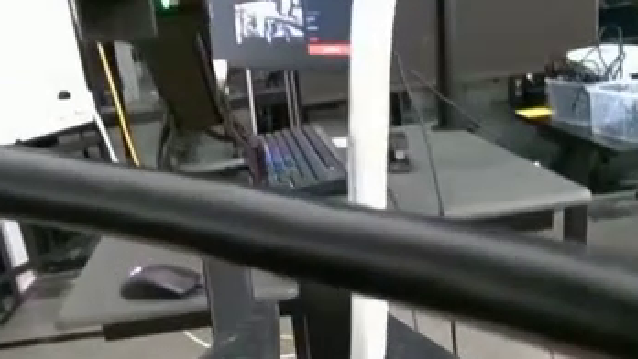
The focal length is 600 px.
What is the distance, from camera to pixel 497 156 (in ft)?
3.523

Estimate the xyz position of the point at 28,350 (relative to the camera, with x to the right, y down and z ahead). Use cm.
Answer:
(-129.2, 76.0, 246.0)

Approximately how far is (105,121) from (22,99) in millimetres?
382

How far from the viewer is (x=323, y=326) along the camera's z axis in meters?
0.862

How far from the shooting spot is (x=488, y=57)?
10.007 ft

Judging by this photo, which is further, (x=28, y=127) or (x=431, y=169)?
(x=28, y=127)

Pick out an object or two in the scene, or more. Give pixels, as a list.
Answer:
- hanging cord (365, 169)

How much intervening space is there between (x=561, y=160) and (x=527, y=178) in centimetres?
167.3

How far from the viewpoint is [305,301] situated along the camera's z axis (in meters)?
0.851

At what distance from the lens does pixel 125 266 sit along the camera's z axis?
958 millimetres

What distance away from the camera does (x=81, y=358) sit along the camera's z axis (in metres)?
2.373

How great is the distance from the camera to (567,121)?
7.407 feet

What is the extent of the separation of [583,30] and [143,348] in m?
2.590

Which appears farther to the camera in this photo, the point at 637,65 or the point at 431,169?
the point at 637,65

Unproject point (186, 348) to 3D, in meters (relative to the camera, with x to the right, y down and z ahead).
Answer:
(-0.557, 0.708, 2.381)

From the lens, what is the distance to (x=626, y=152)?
192.0 cm

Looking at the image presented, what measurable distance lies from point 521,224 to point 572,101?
1511mm
